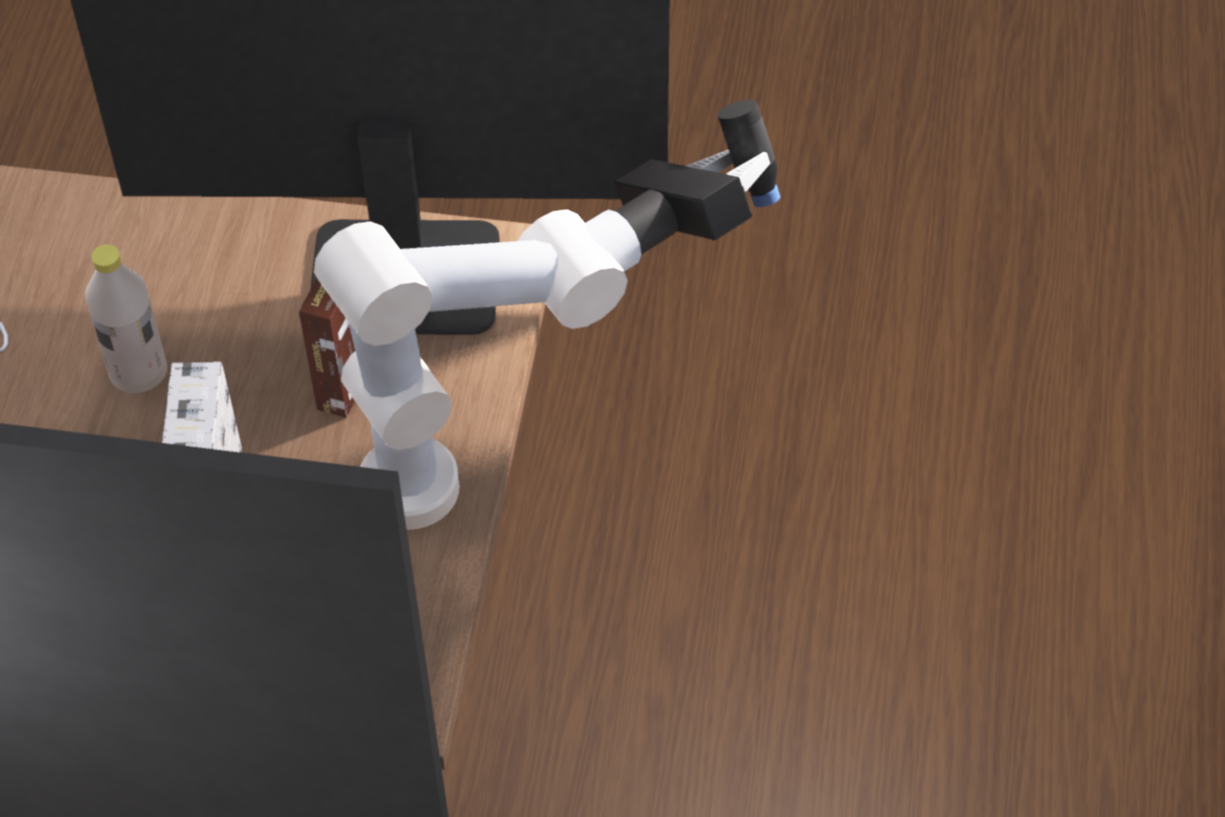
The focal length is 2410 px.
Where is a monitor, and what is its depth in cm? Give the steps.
Location: (381, 104)
Edges: (108, 144), (667, 144)
Size in pixels = 667 - 108 = 559 px
Real size ~ 61.9 cm
Distance from the camera = focal length * real size / size in pixels = 2410 * 61.9 / 559 = 266.9 cm
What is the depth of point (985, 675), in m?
3.559
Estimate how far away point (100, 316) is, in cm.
265.1
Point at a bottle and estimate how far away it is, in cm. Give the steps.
Location: (749, 146)
Edges: (735, 102), (768, 205)
Size in pixels = sqrt((768 - 735)**2 + (205 - 102)**2) = 108 px
Real size ~ 11.8 cm
Distance from the camera = focal length * real size / size in pixels = 2410 * 11.8 / 108 = 263.3 cm
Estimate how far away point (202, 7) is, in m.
2.494
